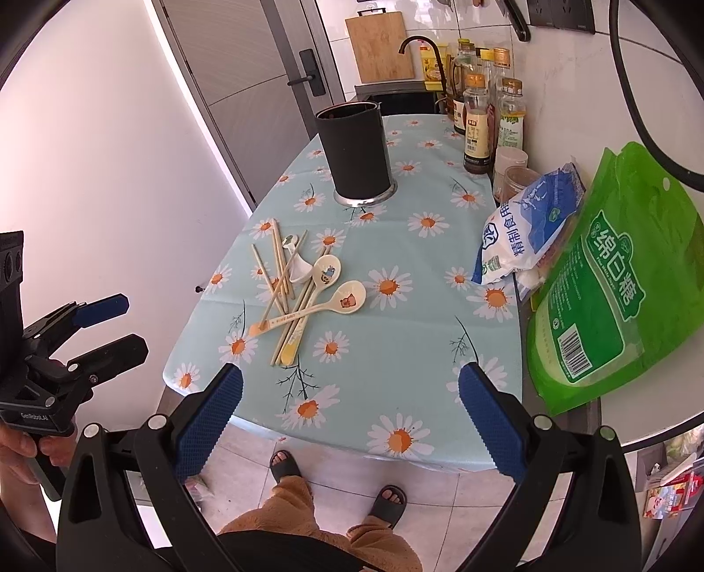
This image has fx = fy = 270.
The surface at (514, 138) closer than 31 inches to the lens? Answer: yes
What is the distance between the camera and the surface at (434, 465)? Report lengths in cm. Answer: approximately 21.5 centimetres
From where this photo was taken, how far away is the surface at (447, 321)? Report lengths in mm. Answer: approximately 287 millimetres
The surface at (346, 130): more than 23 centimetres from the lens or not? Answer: yes
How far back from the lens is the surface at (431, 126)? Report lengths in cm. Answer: approximately 62.6 centimetres
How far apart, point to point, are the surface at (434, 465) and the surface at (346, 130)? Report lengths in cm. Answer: approximately 43.4 centimetres
